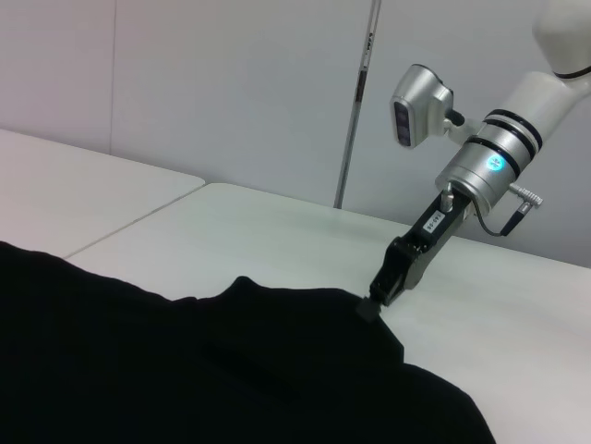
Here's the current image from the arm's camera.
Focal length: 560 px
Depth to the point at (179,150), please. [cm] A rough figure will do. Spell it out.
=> Eighty-seven centimetres.
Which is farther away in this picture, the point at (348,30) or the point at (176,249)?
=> The point at (348,30).
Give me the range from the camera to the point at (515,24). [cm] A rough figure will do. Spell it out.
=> Seventy-one centimetres.
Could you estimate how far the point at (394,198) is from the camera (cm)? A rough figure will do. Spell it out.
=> Eighty-one centimetres.
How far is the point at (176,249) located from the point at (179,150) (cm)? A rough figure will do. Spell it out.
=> Thirty centimetres.
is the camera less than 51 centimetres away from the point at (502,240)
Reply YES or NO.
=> NO.
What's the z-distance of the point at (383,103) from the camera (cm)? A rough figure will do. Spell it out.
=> Seventy-seven centimetres.
